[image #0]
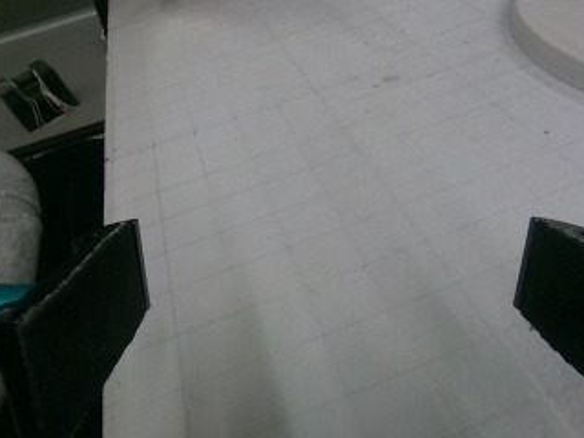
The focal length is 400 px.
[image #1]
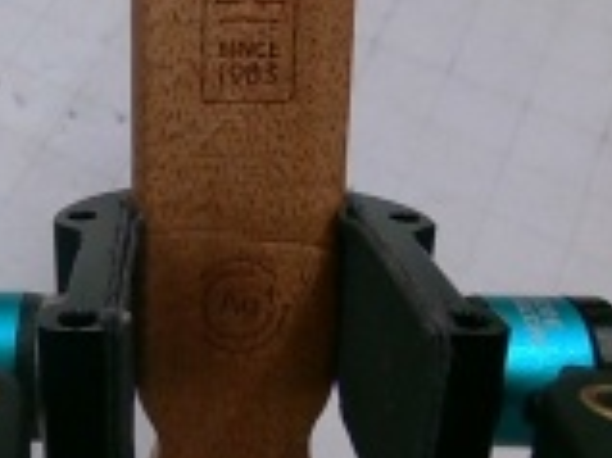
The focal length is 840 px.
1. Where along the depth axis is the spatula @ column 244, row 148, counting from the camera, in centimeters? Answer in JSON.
{"result_cm": 9.6}
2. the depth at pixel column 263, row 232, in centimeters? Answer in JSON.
{"result_cm": 9.8}
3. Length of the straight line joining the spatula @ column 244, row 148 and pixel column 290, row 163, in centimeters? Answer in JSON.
{"result_cm": 0.6}
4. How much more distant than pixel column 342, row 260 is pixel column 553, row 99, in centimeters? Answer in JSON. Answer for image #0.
{"result_cm": 4.0}
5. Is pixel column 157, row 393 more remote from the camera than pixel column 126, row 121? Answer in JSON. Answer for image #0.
{"result": false}
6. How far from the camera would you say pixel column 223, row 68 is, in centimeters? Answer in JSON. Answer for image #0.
{"result_cm": 26.3}
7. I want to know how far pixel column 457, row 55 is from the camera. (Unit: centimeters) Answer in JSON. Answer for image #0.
{"result_cm": 22.4}
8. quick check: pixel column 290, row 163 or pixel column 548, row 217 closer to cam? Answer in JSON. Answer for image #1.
{"result": "pixel column 290, row 163"}
